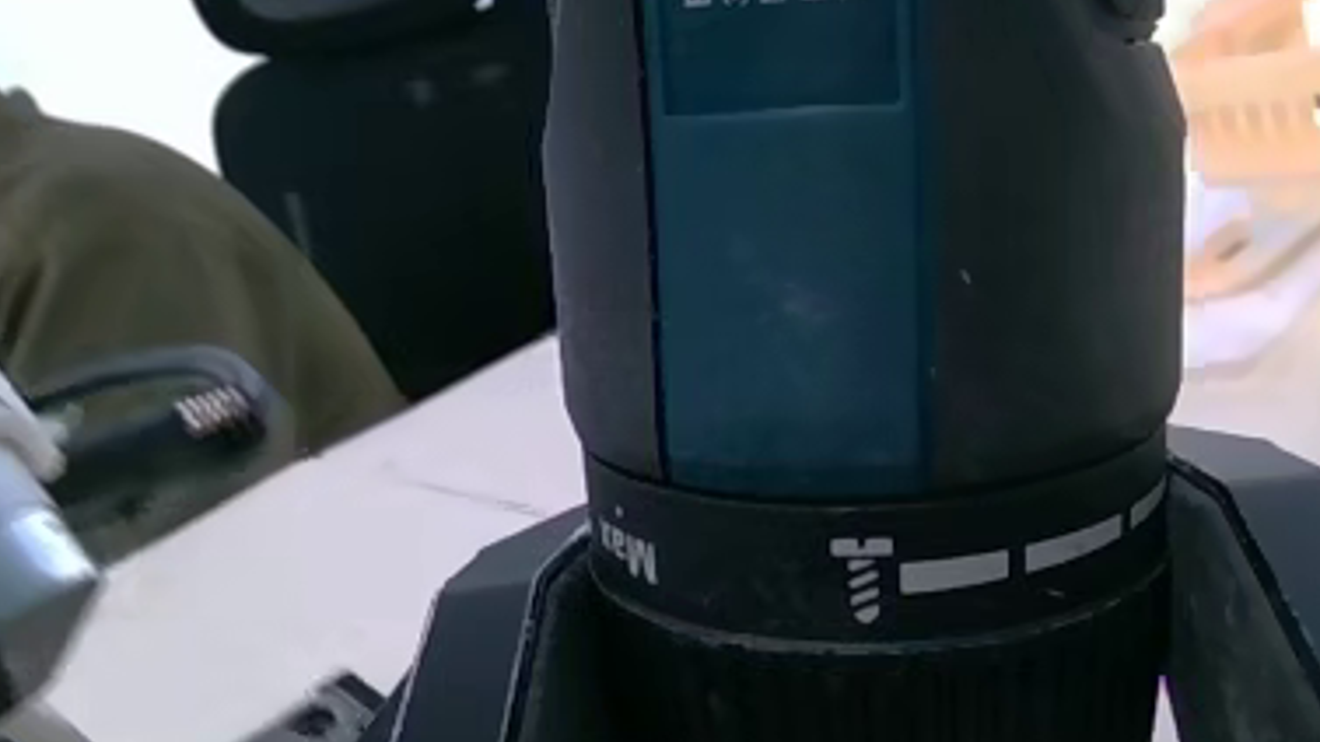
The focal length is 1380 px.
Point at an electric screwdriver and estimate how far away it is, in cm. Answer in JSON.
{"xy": [870, 120], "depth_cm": 6.8}
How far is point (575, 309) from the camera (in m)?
0.081
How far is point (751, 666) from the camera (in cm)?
7.8
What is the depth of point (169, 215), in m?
0.885
